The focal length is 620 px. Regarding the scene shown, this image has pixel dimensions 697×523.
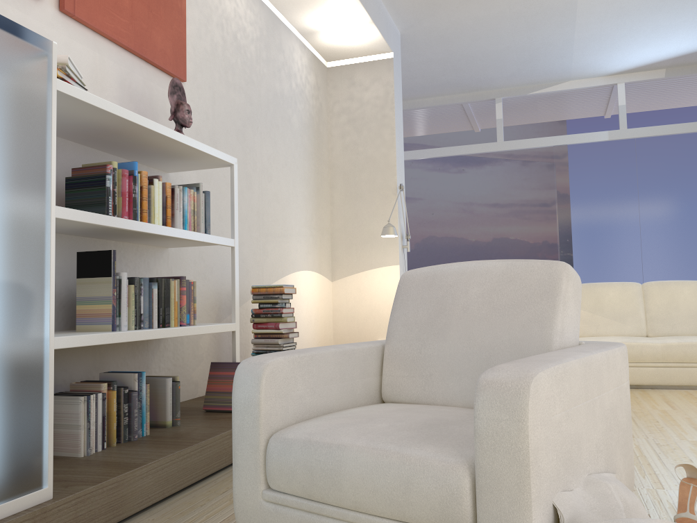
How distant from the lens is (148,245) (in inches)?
135

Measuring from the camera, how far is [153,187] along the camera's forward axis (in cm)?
284

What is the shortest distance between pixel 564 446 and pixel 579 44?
6597mm

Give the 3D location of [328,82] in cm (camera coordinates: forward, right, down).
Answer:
(640, -21, -186)

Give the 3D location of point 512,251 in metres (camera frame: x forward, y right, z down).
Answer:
(14.27, 3.81, -0.23)

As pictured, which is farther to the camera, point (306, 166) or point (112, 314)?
point (306, 166)

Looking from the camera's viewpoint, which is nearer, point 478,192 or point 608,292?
point 608,292

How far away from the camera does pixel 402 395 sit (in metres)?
2.09

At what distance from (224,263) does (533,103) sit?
6155 millimetres

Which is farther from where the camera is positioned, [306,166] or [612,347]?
[306,166]

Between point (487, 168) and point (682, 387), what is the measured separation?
9959 mm

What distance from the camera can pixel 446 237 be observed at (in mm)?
13639

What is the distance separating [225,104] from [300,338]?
84.1 inches

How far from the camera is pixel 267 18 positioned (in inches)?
199

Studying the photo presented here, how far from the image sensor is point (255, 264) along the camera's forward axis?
4.67 metres

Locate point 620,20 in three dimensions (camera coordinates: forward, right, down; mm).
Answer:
(6369, 2826, -2498)

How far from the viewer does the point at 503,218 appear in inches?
561

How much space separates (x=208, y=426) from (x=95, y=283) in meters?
0.85

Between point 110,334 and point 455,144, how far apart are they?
12810mm

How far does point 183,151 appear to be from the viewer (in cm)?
313

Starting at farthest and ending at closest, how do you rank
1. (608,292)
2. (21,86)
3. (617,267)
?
(617,267) > (608,292) > (21,86)

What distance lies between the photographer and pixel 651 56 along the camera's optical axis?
735cm

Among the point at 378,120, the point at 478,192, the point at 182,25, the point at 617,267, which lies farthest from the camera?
the point at 478,192
